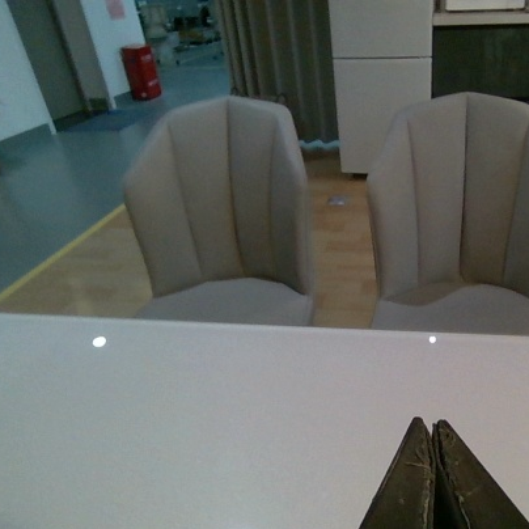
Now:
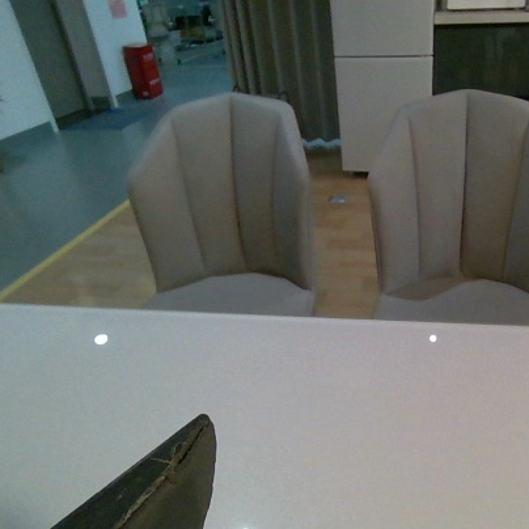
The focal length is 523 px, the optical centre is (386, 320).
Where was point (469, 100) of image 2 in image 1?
[468, 102]
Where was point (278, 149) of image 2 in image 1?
[275, 153]
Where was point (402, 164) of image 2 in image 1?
[401, 168]
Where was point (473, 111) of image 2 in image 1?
[472, 114]
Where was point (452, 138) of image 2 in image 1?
[451, 141]
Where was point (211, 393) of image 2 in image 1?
[207, 402]
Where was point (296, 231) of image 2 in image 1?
[294, 235]
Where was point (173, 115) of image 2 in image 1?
[169, 119]
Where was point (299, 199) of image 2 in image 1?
[296, 203]
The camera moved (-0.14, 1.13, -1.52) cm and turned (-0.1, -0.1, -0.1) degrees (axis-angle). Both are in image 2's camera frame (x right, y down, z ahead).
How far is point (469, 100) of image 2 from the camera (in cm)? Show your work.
Same point in image 1: (468, 102)
Lens distortion: small
Without the rotation = (468, 102) rotated by (0.1, 0.1, 0.1) degrees = (469, 101)
Disparity in y = 101 - 100 = 1 px, too small to triangulate
Depth by eye ≈ 109.1 cm
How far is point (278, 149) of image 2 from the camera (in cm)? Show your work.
Same point in image 1: (275, 153)
Lens distortion: small
Without the rotation = (275, 153) rotated by (0.1, 0.1, 0.1) degrees = (276, 152)
Disparity in y = 152 - 149 = 3 px, too small to triangulate
Depth by eye ≈ 113.4 cm
